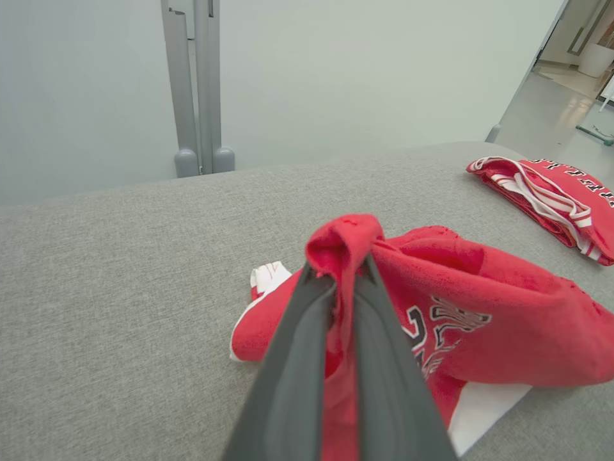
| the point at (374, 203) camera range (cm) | 33 |
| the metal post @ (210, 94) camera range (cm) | 55 |
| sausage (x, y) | no sausage in view |
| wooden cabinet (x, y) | not found |
